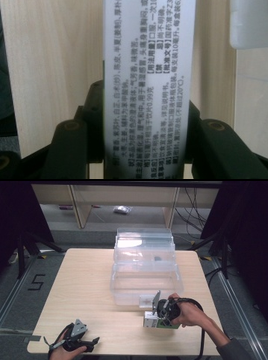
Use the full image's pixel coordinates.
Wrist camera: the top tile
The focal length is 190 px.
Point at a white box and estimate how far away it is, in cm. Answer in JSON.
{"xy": [148, 65], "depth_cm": 6.7}
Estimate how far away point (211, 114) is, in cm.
19.7
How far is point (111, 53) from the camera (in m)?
0.066
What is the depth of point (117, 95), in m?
0.068
